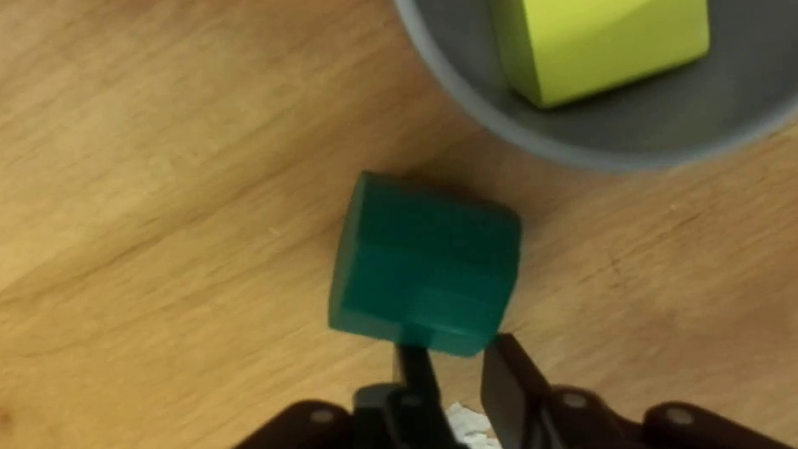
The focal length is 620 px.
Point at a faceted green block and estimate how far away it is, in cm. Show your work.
Position in the image: (429, 252)
Edges: (408, 344), (443, 193)
Span in pixels = √((443 − 408)² + (344 − 193)²) = 155 px
Real span ≈ 3.7 cm
Distance = focal length × real span ÷ span in pixels = 620 × 3.7 ÷ 155 = 14.8 cm
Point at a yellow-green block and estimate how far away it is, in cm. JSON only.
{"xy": [583, 43], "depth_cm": 12.2}
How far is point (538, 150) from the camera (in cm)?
10.5
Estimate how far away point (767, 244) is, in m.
0.17
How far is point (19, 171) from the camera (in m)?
0.16
